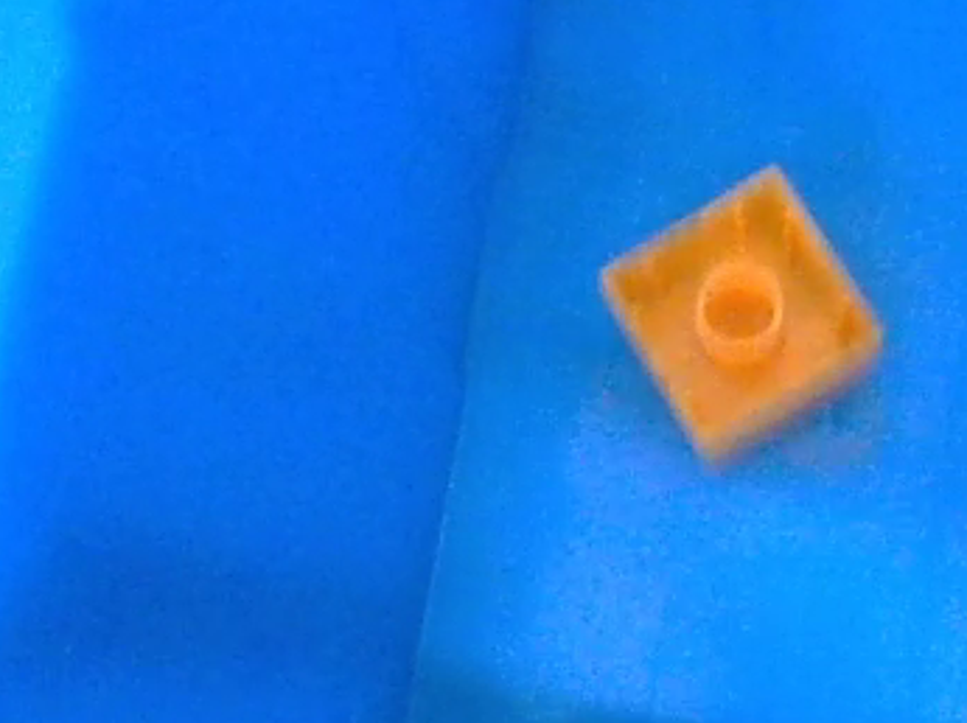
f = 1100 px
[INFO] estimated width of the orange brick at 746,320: 32 mm
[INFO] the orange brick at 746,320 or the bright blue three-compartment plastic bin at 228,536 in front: The bright blue three-compartment plastic bin
